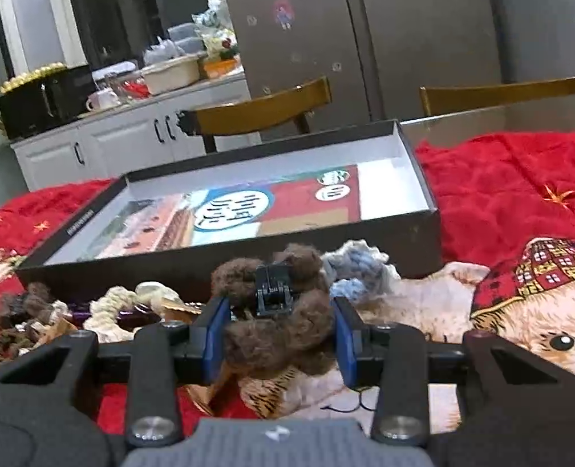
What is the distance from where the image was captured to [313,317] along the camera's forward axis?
12.7cm

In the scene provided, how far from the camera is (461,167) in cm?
36.0

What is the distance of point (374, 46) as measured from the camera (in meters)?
1.35

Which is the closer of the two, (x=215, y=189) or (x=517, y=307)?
(x=517, y=307)

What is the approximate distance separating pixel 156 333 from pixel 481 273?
7.80 inches

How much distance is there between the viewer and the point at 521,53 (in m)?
1.26

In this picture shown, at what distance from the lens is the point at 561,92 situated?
0.68 meters

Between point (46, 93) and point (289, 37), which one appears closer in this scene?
point (289, 37)

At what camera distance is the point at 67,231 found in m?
0.38

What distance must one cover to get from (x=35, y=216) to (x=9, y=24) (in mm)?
2255

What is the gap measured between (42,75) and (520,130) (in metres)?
2.13

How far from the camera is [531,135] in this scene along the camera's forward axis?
35.7cm

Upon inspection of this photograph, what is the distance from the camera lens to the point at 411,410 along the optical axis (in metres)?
0.06

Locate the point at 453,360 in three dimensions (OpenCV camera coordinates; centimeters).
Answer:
(3.6, 2.8, 8.5)

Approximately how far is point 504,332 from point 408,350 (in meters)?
0.13

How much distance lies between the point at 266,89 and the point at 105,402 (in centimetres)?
136.8

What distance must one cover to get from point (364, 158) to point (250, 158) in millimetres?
123

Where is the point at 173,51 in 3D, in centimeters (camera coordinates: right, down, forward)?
(-53.3, -84.9, 181.4)

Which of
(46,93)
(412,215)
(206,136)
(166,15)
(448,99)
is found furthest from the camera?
(166,15)

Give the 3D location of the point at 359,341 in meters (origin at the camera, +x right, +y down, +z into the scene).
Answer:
(0.017, 0.025, 0.096)

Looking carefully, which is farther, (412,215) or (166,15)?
(166,15)

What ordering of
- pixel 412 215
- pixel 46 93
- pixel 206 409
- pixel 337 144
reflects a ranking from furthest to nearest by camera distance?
pixel 46 93 > pixel 337 144 > pixel 412 215 > pixel 206 409

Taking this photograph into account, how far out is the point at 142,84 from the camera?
1979 mm
